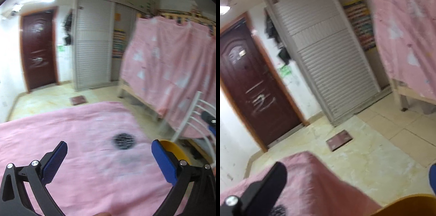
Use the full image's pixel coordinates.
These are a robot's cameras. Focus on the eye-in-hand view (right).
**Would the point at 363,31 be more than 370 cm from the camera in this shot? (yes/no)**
no

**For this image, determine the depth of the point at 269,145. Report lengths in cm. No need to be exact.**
~275 cm

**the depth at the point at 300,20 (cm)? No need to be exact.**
~183 cm

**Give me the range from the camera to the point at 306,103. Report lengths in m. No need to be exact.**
~2.71 m

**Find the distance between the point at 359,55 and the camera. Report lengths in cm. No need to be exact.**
~206 cm

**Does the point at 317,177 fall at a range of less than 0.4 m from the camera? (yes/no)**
yes

